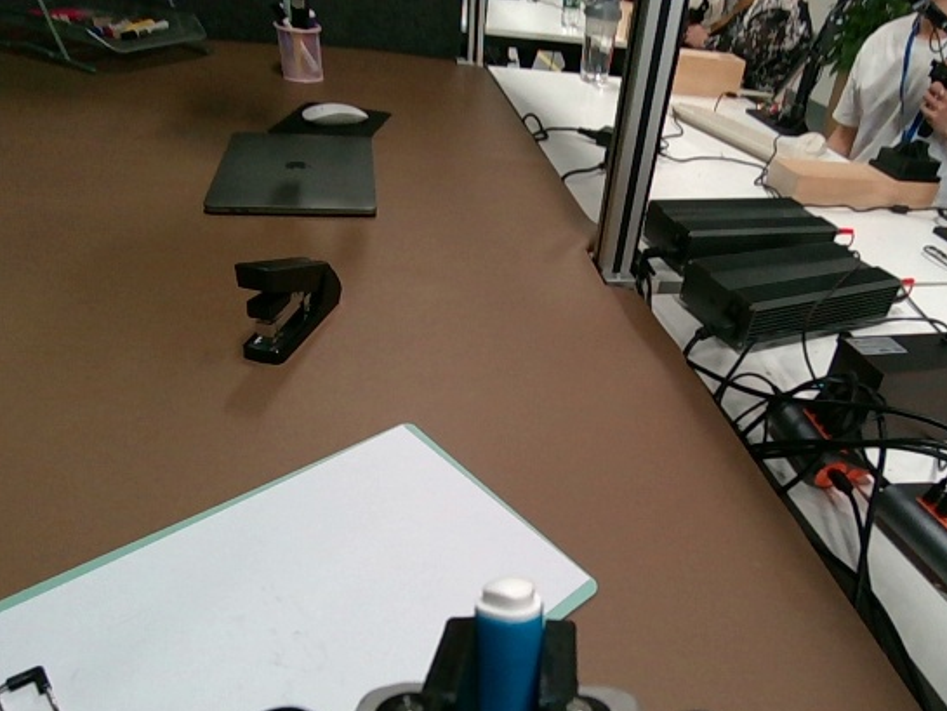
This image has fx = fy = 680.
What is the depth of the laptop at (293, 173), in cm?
92.0
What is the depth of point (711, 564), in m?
0.483
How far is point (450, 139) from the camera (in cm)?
120.5
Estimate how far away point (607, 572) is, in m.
0.466
